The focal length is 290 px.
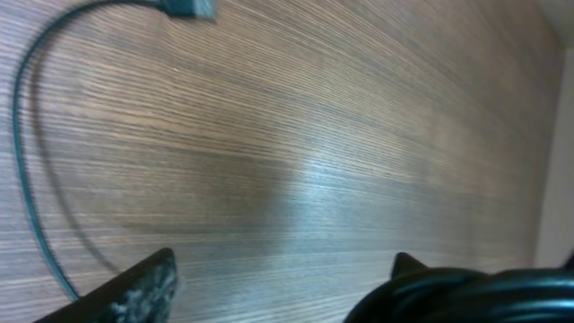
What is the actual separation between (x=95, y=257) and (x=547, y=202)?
93.4cm

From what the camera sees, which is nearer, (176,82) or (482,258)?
(176,82)

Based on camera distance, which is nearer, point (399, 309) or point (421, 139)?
point (399, 309)

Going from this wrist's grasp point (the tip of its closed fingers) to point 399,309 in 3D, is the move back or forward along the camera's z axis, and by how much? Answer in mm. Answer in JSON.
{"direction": "back", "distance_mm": 20}

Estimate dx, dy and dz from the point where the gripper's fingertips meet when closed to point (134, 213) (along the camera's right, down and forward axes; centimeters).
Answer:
(-9.5, -0.2, 8.6)

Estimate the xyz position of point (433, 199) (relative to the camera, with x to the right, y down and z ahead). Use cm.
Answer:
(20.0, 5.1, 39.7)

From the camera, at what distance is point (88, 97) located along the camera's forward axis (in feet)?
0.533

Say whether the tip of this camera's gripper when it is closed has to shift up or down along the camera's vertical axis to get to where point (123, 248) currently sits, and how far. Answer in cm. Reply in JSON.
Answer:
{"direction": "down", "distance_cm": 1.9}

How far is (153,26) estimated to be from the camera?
179 millimetres

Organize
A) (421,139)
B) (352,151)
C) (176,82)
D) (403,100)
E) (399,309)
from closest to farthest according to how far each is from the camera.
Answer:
(399,309)
(176,82)
(352,151)
(403,100)
(421,139)

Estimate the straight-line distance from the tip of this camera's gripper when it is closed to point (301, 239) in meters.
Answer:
0.172

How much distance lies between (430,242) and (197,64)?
0.378m

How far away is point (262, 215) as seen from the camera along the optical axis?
23.7 cm

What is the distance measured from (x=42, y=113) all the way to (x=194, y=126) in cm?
8.1

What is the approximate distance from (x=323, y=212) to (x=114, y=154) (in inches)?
7.08

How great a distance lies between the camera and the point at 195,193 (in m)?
0.203

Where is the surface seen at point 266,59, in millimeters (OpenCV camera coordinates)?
(-16, -80, 228)

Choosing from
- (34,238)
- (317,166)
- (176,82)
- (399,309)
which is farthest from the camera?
(317,166)

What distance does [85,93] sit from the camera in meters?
0.161

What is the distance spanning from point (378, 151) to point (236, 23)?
0.637 ft

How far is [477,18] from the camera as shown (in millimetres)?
430

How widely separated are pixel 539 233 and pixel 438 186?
546mm

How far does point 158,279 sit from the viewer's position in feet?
0.268

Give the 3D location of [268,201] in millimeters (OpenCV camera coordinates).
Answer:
(-15, 32, 239)

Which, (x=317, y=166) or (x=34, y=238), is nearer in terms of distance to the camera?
(x=34, y=238)

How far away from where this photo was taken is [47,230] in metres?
0.157

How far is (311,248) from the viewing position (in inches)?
10.70
